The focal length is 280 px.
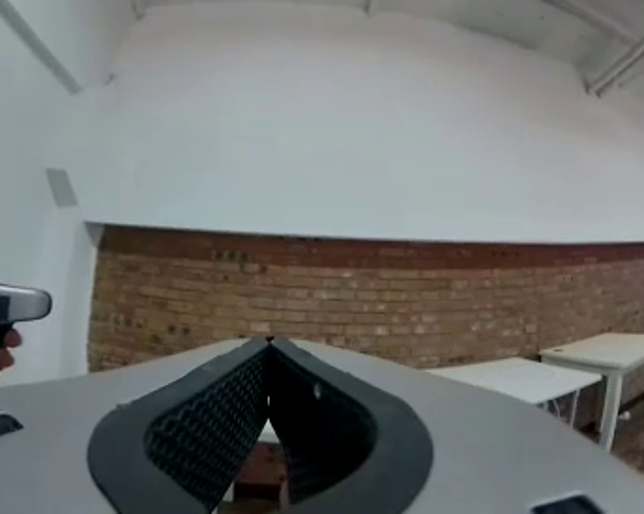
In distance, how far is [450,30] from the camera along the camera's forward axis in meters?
1.663

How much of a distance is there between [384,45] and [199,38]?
122.7 cm

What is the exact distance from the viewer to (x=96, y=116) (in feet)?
3.917

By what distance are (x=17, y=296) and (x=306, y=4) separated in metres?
2.240

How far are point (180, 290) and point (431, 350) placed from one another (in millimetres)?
1353

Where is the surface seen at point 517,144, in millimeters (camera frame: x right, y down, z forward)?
(1295, -661, 1611)

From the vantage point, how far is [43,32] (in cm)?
63.5

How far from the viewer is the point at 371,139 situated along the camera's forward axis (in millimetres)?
1443

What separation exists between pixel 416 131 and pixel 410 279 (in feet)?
2.677

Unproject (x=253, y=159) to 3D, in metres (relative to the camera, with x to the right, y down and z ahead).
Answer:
(-0.335, -0.486, 1.328)

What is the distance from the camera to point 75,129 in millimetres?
1143

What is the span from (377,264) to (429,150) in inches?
27.35

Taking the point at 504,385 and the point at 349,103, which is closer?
the point at 504,385

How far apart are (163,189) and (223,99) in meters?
0.607

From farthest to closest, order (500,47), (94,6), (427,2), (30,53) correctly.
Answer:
(500,47) > (427,2) > (94,6) > (30,53)

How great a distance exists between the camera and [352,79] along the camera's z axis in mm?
1470

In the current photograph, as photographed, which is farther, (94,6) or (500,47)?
(500,47)

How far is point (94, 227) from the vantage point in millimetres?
1256

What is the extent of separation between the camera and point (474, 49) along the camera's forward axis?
167.4 centimetres

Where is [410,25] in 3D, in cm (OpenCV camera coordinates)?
(71.3, -160.3, 160.8)

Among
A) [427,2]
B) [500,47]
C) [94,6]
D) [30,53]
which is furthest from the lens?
[500,47]

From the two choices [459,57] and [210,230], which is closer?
[210,230]

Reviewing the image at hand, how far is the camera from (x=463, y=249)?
1.613 meters
